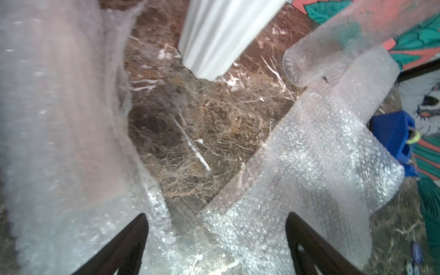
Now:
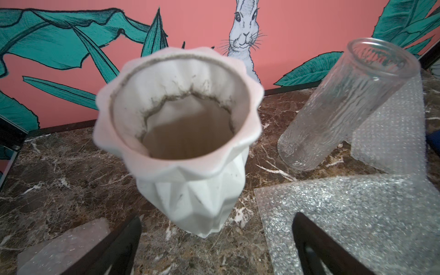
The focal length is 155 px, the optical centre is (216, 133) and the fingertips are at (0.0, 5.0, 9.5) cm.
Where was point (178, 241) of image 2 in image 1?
[170, 66]
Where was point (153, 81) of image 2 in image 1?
out of view
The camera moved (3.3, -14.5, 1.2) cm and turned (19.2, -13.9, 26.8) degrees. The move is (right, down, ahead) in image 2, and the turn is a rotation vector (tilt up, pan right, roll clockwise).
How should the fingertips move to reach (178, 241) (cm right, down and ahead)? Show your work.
Match in image 1: (170, 66)
Lens distortion: small, but non-square pixels can throw off triangulation
Estimated depth: about 24.0 cm
Right of the camera: about -5.9 cm
Down from the camera: about 15.7 cm
Offset = (right, down, depth) - fingertips = (-5.9, 15.7, 24.0) - (0.0, 5.0, 9.5) = (-5.9, 10.7, 14.5) cm
Would closing now pinch that exact spot? no
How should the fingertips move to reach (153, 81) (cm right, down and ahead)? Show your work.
Match in image 1: out of view, so can't triangulate
Estimated depth: about 8.5 cm
Right of the camera: about -3.5 cm
Down from the camera: about -2.7 cm
Offset = (right, down, depth) - fingertips = (-3.5, -2.7, 8.5) - (0.0, 5.0, 9.5) = (-3.5, -7.7, -1.0) cm
Would closing now pinch that exact spot? no
